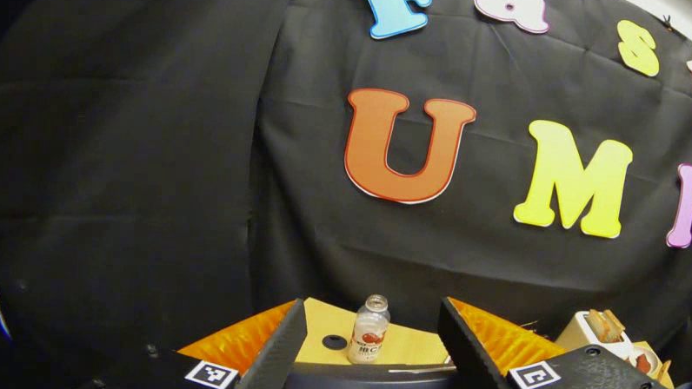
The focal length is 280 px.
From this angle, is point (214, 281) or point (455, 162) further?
point (214, 281)

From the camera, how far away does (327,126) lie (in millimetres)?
679

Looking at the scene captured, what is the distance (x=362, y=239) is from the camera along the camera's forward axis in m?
0.668

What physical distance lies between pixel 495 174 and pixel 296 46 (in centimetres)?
65.6

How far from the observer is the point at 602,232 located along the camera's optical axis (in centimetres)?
47.4

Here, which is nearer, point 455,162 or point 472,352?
point 472,352

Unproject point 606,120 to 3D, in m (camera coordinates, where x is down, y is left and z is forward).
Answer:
(-0.226, -0.669, 0.455)

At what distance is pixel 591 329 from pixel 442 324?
1.767 ft

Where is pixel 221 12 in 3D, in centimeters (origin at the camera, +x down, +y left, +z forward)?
(-50.3, 33.3, 49.1)

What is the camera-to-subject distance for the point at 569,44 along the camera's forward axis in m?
0.463

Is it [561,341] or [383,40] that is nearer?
[561,341]

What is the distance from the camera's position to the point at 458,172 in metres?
0.598

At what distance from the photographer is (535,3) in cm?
47.0

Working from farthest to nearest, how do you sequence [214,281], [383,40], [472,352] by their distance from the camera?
[214,281] → [383,40] → [472,352]

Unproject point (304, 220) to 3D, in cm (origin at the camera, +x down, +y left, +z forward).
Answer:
(7.7, 10.8, 70.9)

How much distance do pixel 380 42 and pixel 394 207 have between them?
1.621ft

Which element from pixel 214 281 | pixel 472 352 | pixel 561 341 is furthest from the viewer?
pixel 214 281

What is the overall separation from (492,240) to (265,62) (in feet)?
2.605

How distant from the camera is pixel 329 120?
67.7cm

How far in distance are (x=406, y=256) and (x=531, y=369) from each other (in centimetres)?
59.7

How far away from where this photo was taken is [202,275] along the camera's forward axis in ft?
2.215

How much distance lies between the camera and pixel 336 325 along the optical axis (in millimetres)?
647

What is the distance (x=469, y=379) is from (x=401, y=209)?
22.28 inches
